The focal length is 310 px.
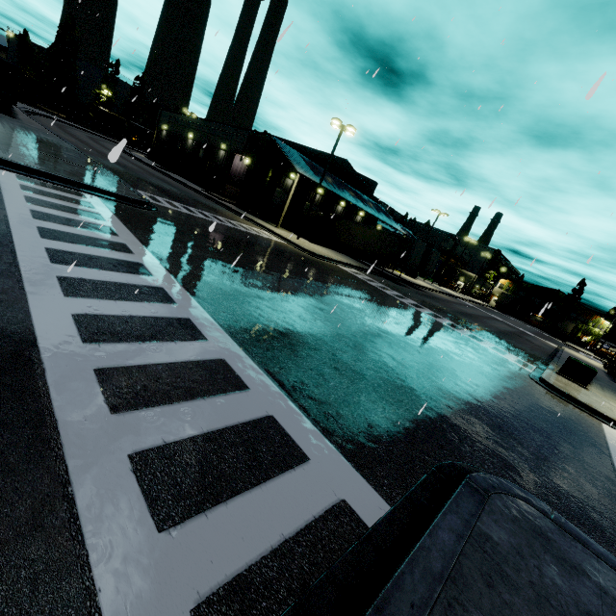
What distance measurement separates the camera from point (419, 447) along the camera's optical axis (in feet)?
16.9

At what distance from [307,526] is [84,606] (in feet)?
5.93

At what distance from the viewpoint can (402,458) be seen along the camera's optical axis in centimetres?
468

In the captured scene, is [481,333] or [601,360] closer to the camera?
[481,333]

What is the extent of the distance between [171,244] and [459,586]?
1065 centimetres

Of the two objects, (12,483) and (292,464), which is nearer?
(12,483)

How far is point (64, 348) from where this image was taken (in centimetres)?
390

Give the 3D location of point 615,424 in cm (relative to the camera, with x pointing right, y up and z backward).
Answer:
(1211, -460, -1212)

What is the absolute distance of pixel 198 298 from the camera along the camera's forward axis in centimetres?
709

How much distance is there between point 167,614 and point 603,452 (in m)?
11.7

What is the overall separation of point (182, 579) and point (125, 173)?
27.0 metres

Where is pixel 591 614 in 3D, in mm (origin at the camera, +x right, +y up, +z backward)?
(2869, -3103, -3117)

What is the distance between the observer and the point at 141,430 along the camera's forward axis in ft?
10.7

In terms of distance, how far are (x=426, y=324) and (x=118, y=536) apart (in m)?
15.9

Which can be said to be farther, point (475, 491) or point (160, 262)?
point (160, 262)

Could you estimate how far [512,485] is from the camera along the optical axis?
4684 mm

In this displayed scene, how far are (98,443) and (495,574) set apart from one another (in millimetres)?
4121

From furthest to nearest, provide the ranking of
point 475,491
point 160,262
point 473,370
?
point 473,370, point 160,262, point 475,491

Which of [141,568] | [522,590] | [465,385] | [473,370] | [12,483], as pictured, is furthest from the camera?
[473,370]

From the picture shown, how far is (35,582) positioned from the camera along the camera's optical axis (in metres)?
1.94

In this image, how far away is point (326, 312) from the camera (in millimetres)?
10484

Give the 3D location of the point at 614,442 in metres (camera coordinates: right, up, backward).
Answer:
(10.20, -4.47, -10.25)

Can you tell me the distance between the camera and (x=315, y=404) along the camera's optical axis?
5.05 m
